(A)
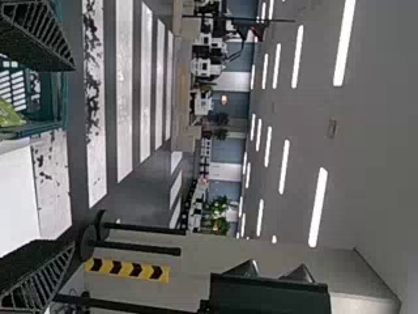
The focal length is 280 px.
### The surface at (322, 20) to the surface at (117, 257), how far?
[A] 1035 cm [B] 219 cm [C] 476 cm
C

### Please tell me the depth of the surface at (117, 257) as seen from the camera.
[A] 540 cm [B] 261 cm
B

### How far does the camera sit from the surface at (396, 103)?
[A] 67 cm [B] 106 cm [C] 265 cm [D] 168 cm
C

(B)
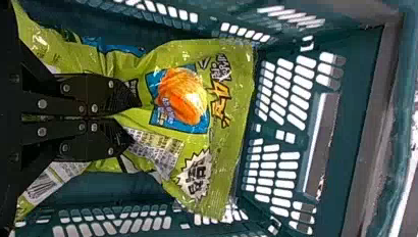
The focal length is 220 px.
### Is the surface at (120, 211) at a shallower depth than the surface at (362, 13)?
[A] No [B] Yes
A

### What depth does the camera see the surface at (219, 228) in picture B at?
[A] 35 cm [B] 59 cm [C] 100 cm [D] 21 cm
D

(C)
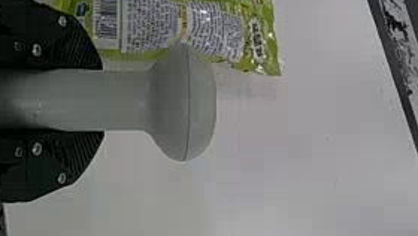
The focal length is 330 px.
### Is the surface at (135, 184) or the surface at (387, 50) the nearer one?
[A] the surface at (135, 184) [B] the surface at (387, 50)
A

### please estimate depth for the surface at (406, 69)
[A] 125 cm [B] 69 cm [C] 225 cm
C

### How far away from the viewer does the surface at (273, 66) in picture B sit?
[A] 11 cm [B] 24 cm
B

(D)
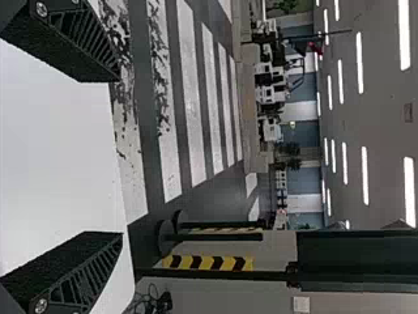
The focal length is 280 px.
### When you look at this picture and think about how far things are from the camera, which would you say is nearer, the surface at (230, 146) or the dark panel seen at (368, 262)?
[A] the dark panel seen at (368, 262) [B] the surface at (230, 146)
A

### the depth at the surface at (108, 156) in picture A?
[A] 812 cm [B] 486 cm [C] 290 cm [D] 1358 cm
C

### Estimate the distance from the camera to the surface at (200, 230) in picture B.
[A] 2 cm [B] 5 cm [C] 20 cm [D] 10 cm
C

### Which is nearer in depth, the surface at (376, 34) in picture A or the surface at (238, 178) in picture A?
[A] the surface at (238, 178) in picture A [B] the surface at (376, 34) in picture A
B

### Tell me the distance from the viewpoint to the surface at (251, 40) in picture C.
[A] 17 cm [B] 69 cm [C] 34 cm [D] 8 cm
C

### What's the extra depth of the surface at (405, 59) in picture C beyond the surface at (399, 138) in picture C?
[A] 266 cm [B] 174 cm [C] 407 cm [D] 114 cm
B

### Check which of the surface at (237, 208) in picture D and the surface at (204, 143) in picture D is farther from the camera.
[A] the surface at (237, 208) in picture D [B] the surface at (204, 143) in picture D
A

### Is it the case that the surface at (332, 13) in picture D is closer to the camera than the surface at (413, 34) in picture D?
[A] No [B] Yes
A

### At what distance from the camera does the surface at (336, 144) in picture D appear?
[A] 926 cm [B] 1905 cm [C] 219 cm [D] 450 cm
A

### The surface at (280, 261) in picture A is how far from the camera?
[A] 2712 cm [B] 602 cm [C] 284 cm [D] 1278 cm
C

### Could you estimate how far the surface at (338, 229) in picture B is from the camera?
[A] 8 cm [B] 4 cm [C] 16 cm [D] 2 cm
C

